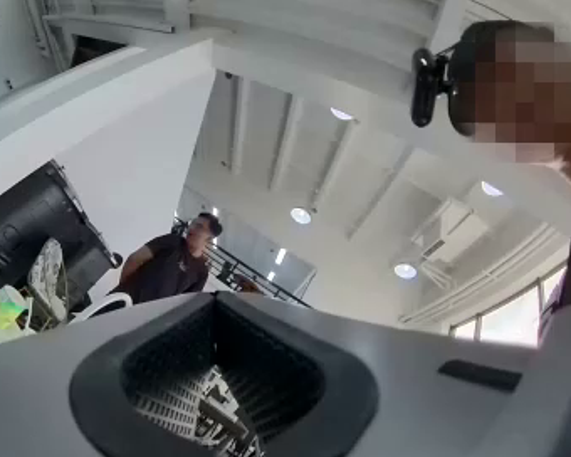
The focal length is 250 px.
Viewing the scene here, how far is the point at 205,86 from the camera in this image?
2.959 meters

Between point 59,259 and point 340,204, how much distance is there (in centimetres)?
644.9

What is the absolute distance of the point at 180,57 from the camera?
1264 millimetres

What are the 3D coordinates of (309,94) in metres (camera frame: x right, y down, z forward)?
(0.188, -0.832, 1.497)

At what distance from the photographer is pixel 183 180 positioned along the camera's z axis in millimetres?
3719

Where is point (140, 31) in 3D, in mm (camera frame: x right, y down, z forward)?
(-1197, -1722, 1532)

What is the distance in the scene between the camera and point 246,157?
7.467m

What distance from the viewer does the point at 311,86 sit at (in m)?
1.452

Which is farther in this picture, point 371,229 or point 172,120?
point 371,229

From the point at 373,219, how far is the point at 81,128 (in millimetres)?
6598

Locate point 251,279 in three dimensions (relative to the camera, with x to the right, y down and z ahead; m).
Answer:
(-0.911, 1.433, 7.099)

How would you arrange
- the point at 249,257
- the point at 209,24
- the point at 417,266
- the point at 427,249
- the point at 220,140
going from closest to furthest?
the point at 209,24 < the point at 427,249 < the point at 417,266 < the point at 220,140 < the point at 249,257

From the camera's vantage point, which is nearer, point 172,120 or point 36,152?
point 36,152

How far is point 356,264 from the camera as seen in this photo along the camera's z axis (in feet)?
24.517

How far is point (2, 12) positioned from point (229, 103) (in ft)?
17.445

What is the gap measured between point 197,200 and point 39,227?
702.7 cm

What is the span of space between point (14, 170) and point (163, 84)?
100.5 centimetres

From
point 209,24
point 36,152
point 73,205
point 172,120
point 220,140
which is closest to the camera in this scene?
point 36,152

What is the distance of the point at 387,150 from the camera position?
17.352 feet

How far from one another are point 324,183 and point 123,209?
16.700 ft

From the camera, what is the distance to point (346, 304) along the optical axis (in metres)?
7.062

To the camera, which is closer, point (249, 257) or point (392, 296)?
point (392, 296)

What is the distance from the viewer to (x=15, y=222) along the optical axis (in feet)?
3.076
